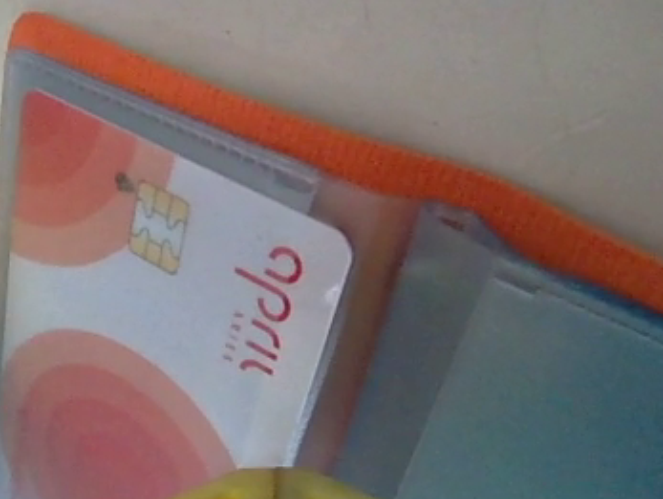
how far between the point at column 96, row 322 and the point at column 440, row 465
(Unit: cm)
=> Somewhere around 5.9 centimeters.
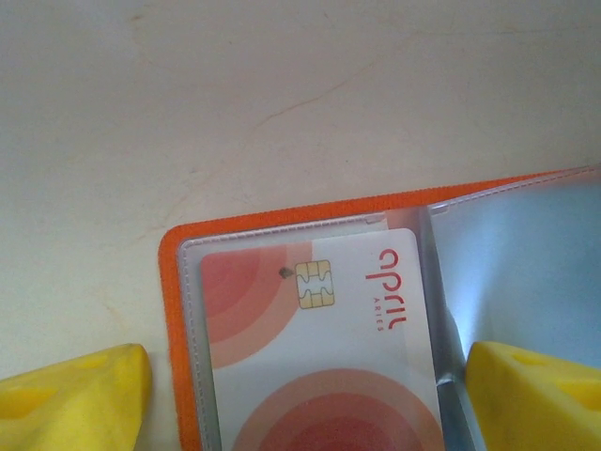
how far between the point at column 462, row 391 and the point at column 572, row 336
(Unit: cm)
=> Somewhere around 3.5 centimeters.
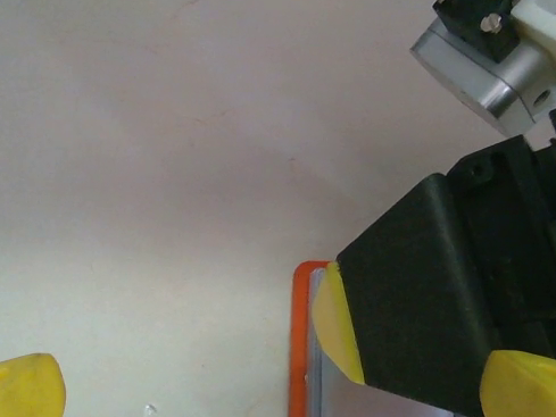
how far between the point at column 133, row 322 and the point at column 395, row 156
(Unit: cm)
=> Somewhere around 15.0 centimeters.
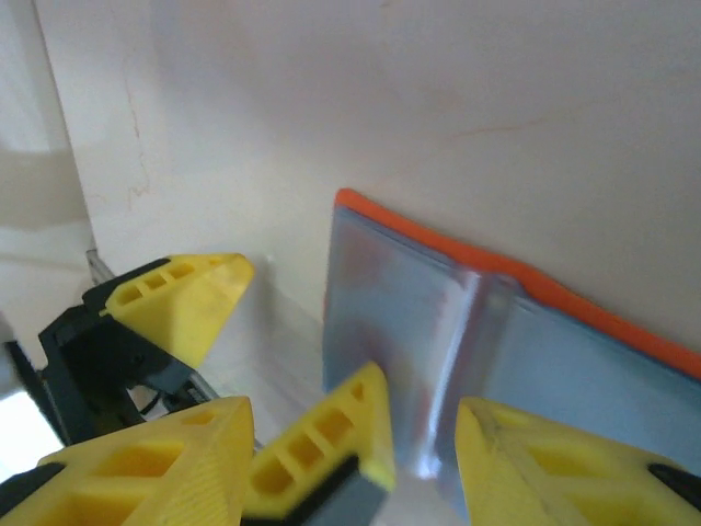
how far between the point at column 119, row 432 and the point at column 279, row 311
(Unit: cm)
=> Somewhere around 15.7 centimeters.
